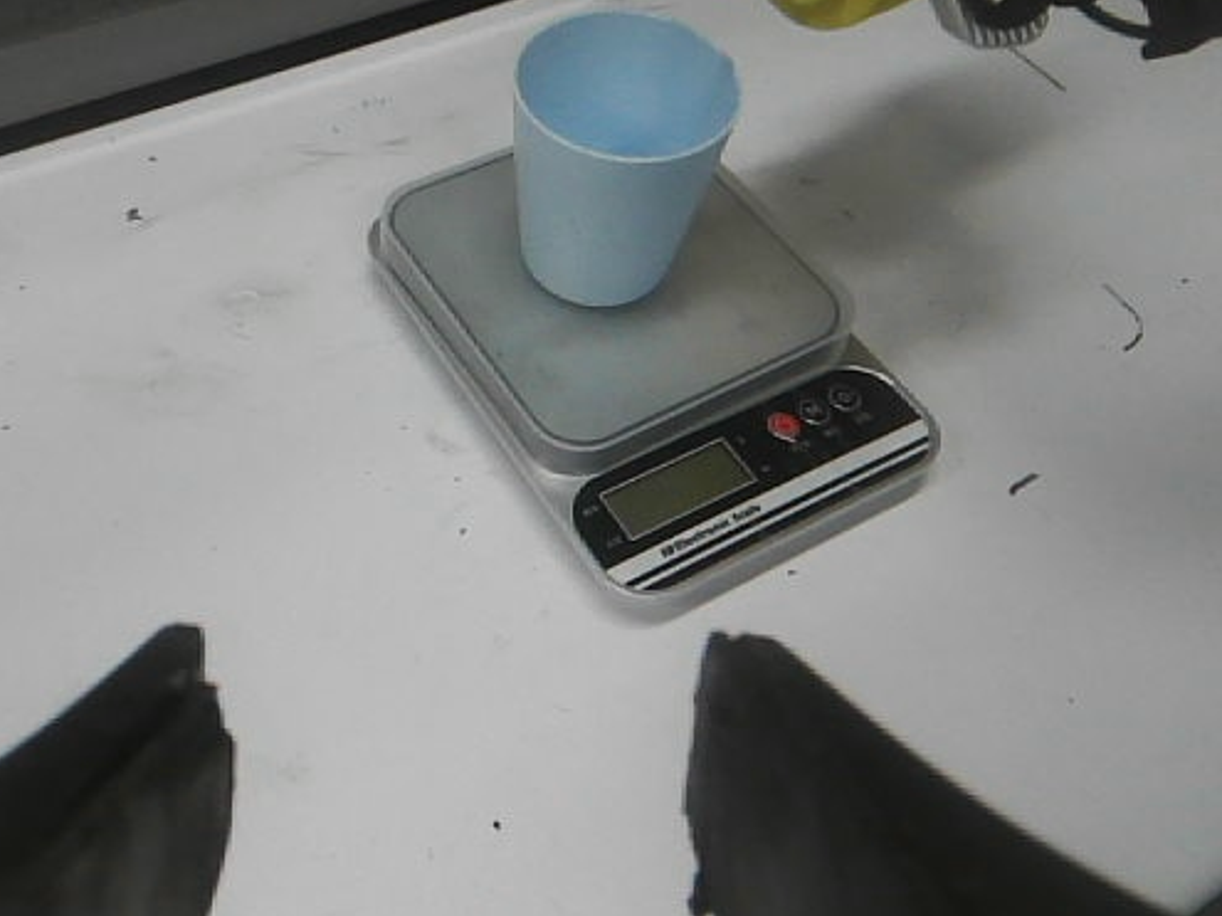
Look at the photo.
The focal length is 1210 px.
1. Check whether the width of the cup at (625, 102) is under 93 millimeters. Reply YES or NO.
YES
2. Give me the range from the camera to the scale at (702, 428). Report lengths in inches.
about 17.2 inches
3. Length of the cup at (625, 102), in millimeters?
about 99 millimeters
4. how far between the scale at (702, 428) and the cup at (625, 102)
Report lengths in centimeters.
about 12.0 centimeters
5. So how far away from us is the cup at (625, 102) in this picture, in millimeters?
about 435 millimeters
